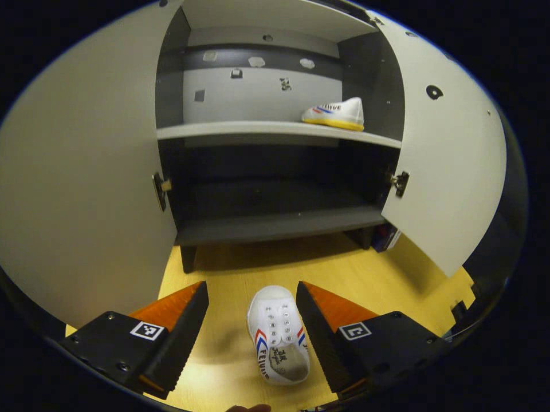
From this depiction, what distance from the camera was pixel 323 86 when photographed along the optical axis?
444 millimetres

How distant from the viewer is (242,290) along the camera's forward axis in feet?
1.110

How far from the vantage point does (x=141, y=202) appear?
6.61 inches

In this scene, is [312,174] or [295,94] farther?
[312,174]

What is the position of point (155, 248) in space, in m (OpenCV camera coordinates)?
(-0.156, 0.064, 0.199)

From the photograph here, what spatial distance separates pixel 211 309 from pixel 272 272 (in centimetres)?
16.4

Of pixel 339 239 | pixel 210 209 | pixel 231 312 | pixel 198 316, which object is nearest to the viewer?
pixel 198 316

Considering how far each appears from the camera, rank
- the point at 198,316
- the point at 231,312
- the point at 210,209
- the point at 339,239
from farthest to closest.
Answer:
1. the point at 339,239
2. the point at 210,209
3. the point at 231,312
4. the point at 198,316

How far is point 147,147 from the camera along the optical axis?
0.173m

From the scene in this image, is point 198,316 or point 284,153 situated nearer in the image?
point 198,316

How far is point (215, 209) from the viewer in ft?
1.246

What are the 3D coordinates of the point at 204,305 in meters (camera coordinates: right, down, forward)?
(-0.056, 0.095, 0.124)

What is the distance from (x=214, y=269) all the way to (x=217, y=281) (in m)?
0.038

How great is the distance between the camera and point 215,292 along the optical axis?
32.7cm

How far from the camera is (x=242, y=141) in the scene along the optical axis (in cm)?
49.0

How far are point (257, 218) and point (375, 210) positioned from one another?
11.28 inches

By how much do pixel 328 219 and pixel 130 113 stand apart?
382 mm

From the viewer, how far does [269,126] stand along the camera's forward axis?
0.726 feet

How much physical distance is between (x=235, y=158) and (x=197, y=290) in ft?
1.520

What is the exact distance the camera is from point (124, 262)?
0.124 meters

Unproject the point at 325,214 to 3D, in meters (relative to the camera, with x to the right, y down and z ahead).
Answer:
(0.109, 0.021, 0.382)

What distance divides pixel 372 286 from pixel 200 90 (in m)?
0.712
